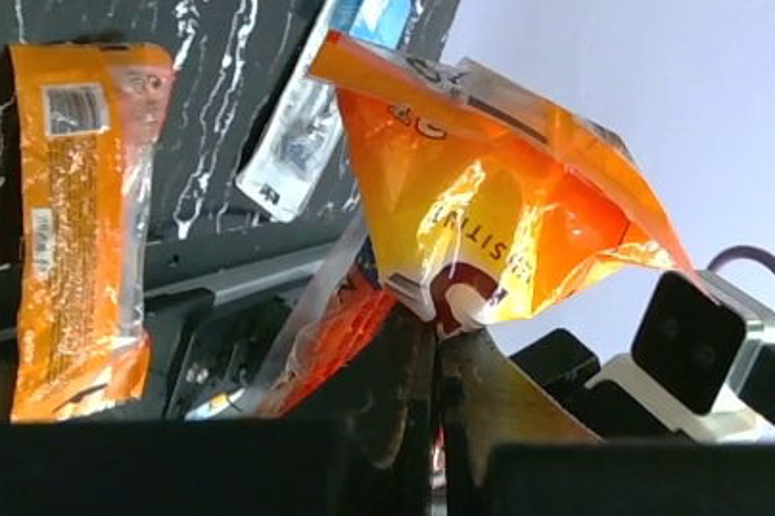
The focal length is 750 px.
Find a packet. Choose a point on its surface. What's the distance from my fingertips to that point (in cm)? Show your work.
Where the fingertips would meet: pixel (441, 301), depth ≈ 14.9 cm
Packet: pixel (507, 202), depth ≈ 11.5 cm
Forward = object depth - fingertip depth = 11.5 - 14.9 = -3.4 cm
Right of the fingertips ≈ 1.0 cm
Down from the fingertips ≈ -2.0 cm
Total distance = √(forward² + right² + down²) = √((-3.4)² + 1.0² + (-2.0)²) = 4.1 cm
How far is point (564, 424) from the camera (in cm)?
8.0
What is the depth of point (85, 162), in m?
0.284
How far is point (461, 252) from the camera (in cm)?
11.5
